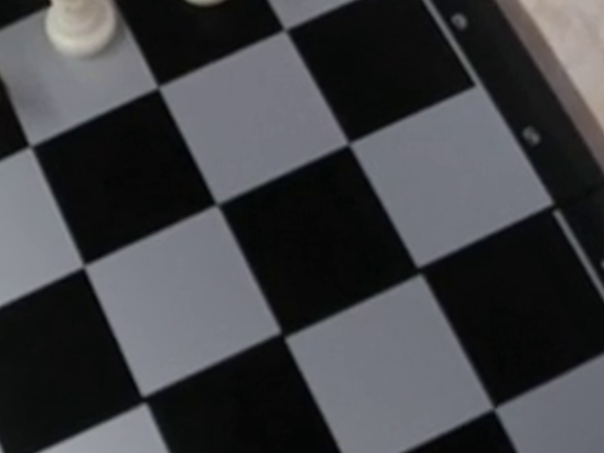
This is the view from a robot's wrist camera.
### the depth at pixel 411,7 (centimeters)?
Estimated at 25.8 cm.

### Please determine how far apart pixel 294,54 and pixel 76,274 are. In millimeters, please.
About 69 mm, straight-line.

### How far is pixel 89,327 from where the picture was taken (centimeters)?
That's 23.3 cm.

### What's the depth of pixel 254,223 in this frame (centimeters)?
Looks like 24.0 cm.

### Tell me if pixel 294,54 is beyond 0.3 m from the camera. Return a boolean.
False

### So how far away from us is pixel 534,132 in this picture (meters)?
Close to 0.247 m.

